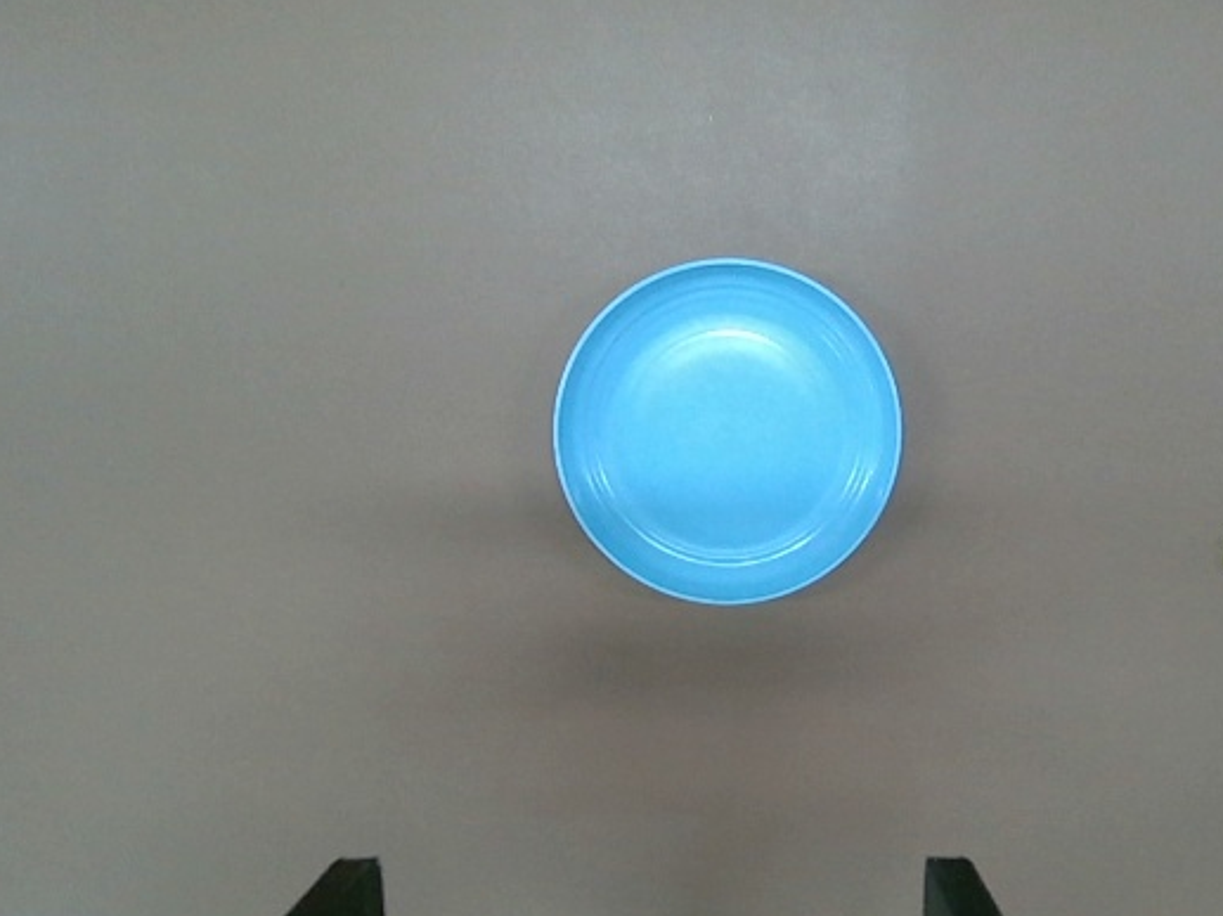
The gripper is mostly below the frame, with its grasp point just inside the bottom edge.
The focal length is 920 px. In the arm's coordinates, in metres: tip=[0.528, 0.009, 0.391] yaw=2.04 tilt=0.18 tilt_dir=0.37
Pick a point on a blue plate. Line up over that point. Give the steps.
Blue plate: pixel (725, 408)
Spot straight below the gripper: (708, 458)
Offset right in the image ≈ 0.010 m
Offset up in the image ≈ 0.029 m
Image right, in the arm's axes = (cos(yaw), sin(yaw)) = (cos(2.04), sin(2.04)) = (-0.452, 0.892)
Image up, in the arm's axes = (-sin(yaw), cos(yaw)) = (-0.892, -0.452)
Move = offset right · image right + offset up · image up = 0.010 · (-0.452, 0.892) + 0.029 · (-0.892, -0.452) = (-0.030, -0.004) m
Target = tip + move = (0.528, 0.009) + (-0.030, -0.004) = (0.498, 0.005) m
Length of the move = √((-0.030)² + (-0.004)²) = 0.030 m
Lined up already (within 0.02 m)? 0.030 ≥ 0.02, so no
